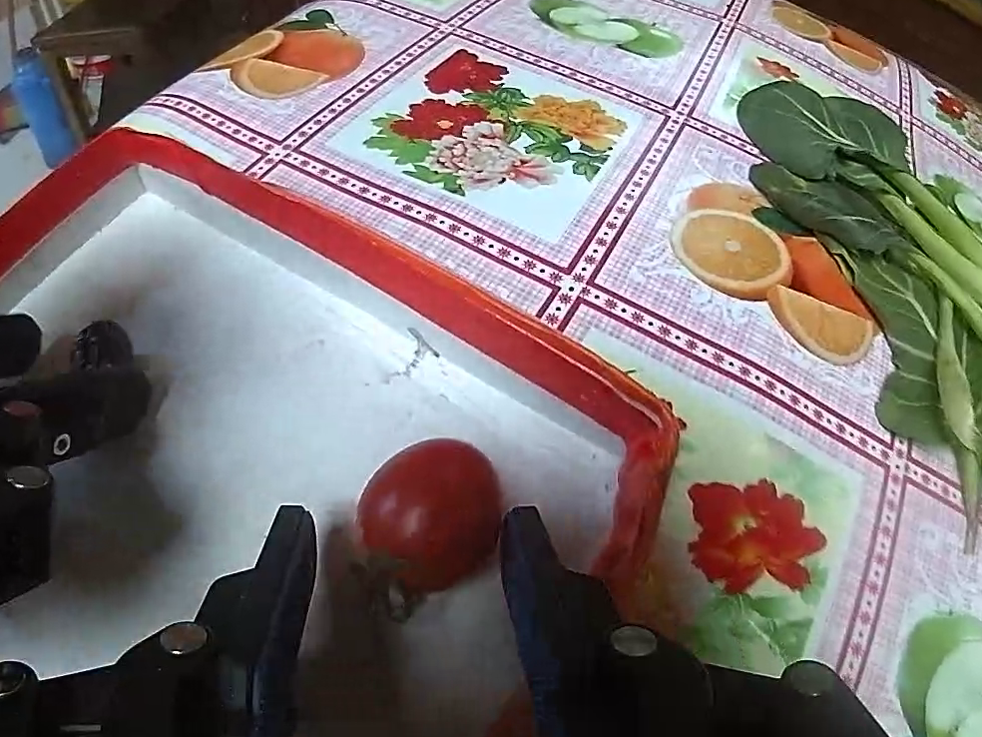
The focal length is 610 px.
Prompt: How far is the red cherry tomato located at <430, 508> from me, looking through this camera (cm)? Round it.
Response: 12 cm

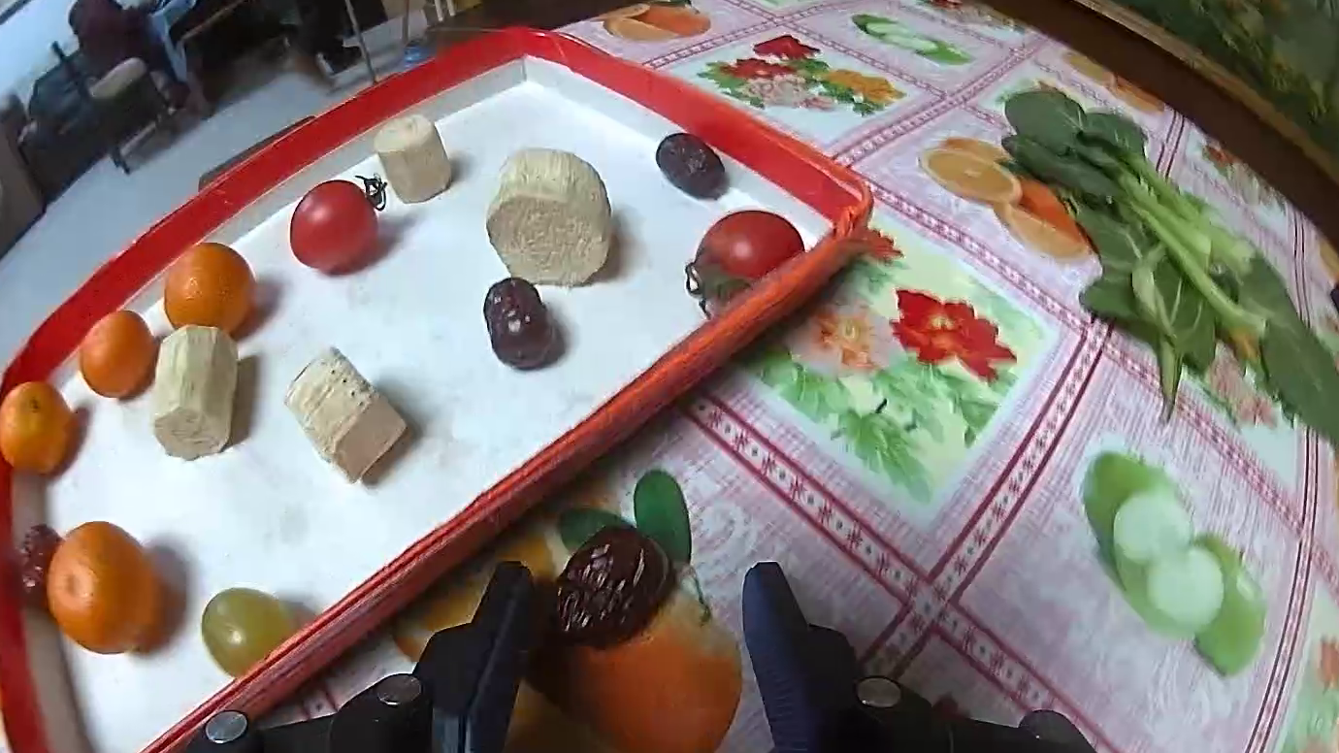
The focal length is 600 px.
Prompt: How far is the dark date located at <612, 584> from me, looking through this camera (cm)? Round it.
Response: 12 cm

